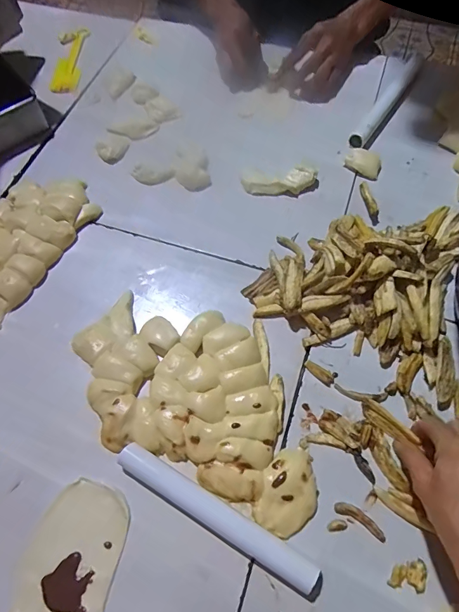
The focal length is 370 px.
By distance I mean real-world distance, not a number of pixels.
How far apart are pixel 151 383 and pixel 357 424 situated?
23.0 cm

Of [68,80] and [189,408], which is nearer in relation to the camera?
[189,408]

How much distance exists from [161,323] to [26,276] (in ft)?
0.632

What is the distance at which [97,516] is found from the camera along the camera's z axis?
0.370 meters

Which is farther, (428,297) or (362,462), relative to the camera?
(428,297)

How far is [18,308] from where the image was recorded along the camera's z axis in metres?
0.473

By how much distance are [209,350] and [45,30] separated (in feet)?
2.338

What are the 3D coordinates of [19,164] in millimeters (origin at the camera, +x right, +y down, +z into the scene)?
(-338, -228, 593)

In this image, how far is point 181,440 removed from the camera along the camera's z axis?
1.259 feet

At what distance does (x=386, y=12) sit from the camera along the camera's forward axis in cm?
66.6

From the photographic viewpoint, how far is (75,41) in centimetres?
71.8

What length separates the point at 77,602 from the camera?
339mm

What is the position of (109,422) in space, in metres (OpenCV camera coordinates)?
(-0.128, 0.124, 0.392)

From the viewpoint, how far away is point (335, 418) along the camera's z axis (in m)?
0.397

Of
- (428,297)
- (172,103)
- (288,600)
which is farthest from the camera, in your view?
(172,103)

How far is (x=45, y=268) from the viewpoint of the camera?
49.4cm

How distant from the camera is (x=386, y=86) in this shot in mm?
622

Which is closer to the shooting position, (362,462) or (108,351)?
(362,462)

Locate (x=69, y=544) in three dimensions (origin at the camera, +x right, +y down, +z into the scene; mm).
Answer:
(-157, 233, 361)

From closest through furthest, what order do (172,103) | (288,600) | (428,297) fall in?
(288,600)
(428,297)
(172,103)

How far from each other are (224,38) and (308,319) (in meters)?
0.533

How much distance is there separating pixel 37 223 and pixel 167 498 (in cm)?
38.9

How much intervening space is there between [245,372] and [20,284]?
31.2cm
